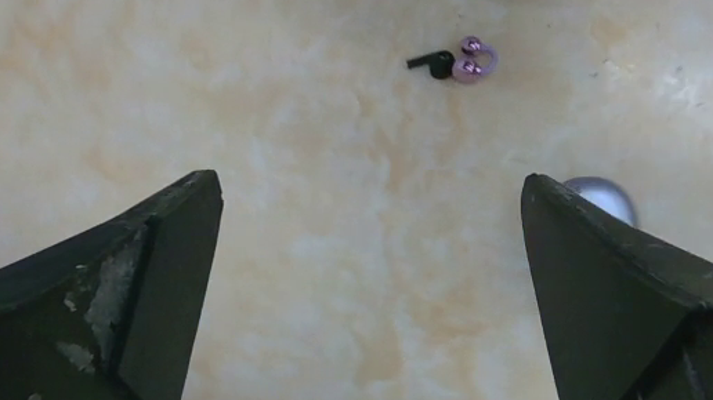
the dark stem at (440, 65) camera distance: 0.368 m
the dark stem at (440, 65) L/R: right
